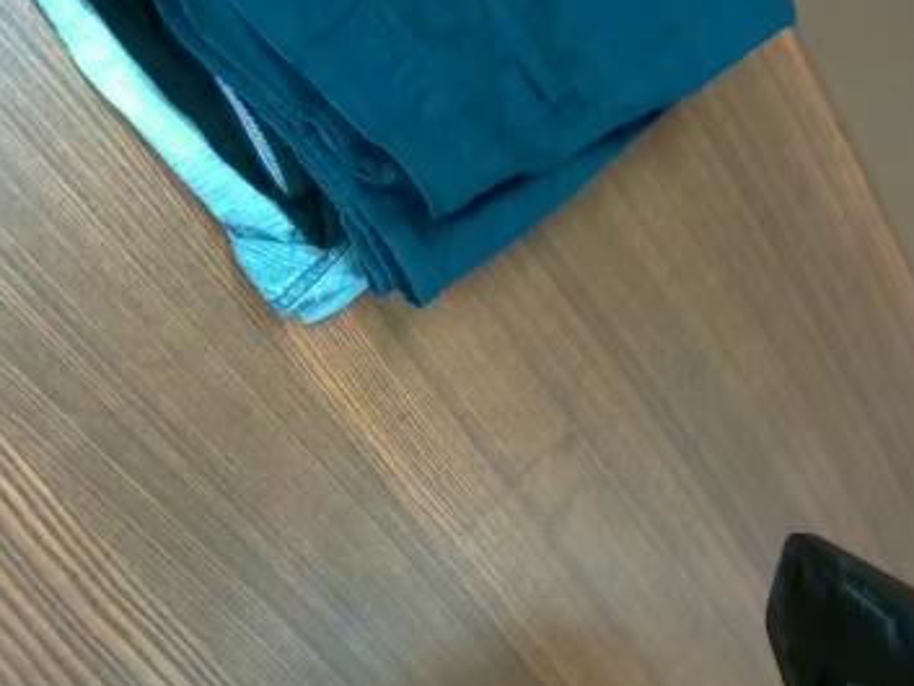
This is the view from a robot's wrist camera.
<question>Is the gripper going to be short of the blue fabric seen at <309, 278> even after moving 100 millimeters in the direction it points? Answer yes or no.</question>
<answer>yes</answer>
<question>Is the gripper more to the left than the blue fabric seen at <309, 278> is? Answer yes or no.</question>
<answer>no</answer>
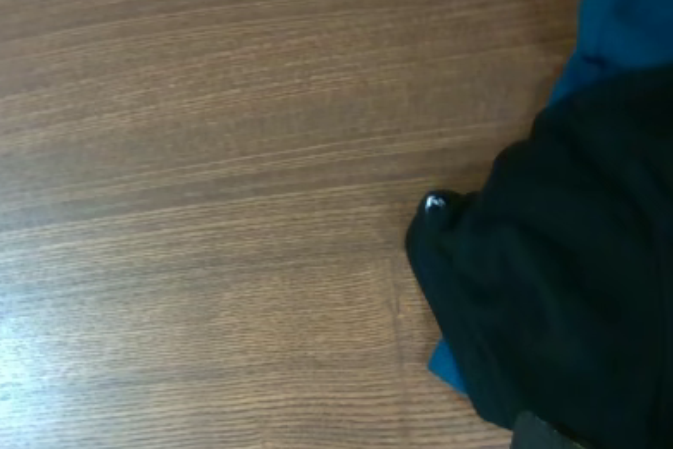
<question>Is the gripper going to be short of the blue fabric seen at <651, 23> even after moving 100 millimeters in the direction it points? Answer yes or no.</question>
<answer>yes</answer>
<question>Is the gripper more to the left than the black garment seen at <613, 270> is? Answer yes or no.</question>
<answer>yes</answer>
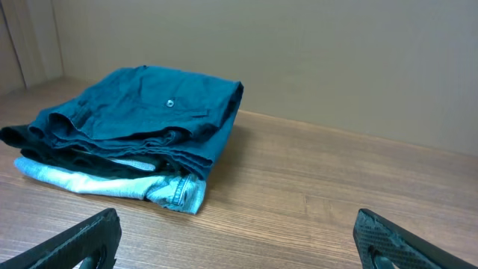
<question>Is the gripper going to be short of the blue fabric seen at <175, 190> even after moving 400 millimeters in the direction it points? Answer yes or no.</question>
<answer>no</answer>
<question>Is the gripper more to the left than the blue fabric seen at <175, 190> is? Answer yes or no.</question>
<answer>no</answer>
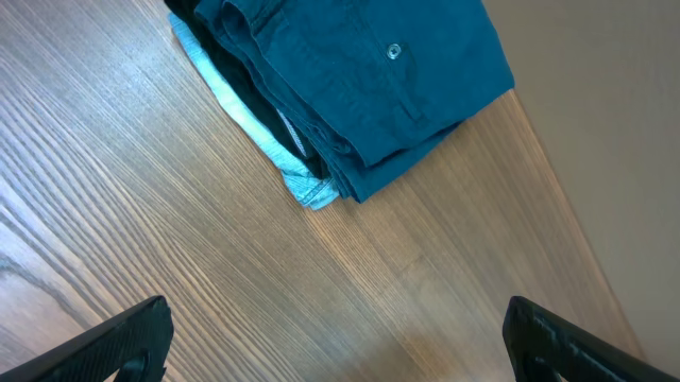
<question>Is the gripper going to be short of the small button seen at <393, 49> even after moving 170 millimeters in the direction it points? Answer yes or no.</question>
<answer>yes</answer>
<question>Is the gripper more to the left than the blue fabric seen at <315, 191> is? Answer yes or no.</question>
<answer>no</answer>
